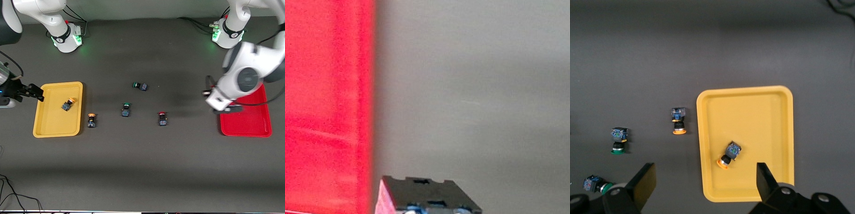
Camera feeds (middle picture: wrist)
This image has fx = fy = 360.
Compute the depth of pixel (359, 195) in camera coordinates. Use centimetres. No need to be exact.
38 centimetres.
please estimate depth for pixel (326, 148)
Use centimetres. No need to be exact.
37 centimetres.
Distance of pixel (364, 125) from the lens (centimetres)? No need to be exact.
35 centimetres.
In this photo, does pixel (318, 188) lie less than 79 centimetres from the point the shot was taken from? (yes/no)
Yes.
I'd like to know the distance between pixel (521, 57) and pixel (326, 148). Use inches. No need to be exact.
8 inches.
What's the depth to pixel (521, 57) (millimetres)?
320 millimetres.
